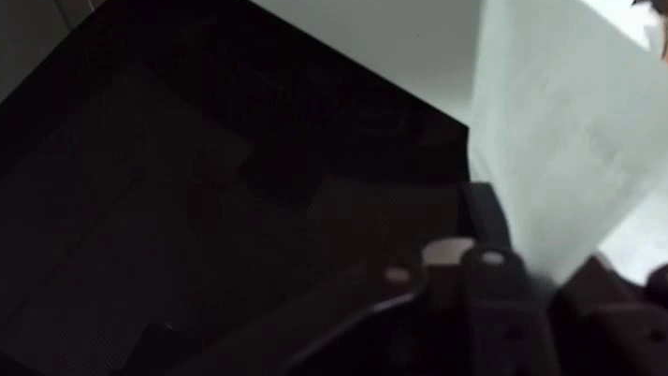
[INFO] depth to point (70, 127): 64.8 cm
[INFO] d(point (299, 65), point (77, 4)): 96.9 cm
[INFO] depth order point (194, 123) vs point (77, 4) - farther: Point (77, 4)
